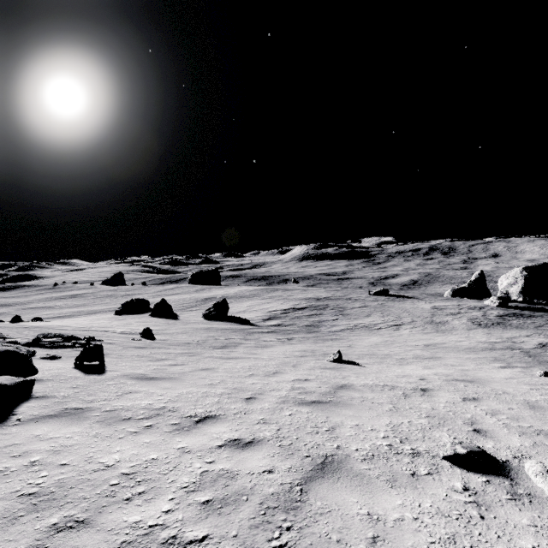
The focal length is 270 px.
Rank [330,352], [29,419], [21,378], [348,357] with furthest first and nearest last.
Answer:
[330,352] > [348,357] > [21,378] > [29,419]

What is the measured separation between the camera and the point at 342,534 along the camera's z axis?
7.24ft

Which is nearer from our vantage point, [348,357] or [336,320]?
[348,357]

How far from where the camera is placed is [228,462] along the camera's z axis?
3.20 meters

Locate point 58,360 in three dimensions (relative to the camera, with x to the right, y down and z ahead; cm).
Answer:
(-633, 255, 805)

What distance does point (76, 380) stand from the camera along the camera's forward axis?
609cm

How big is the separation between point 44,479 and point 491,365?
559 inches

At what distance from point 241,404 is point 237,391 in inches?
35.3

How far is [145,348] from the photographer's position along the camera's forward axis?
1180 centimetres

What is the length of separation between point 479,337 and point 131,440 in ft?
68.0

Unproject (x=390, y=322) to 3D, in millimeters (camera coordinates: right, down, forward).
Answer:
(10328, 4306, 24391)

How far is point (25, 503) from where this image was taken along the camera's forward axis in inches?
92.7

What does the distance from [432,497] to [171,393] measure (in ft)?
16.0

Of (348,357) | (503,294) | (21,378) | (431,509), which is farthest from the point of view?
(503,294)

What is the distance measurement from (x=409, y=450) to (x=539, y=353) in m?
14.9

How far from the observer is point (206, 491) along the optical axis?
2646 millimetres

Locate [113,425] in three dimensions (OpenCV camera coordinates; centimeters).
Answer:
(-237, 224, 404)

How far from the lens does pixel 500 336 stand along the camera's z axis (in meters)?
18.0

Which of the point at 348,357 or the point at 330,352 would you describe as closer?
the point at 348,357

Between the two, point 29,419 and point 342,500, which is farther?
point 29,419

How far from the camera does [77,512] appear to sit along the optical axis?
89.7 inches

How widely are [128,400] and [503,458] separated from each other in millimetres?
6047

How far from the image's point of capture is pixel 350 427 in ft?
14.8
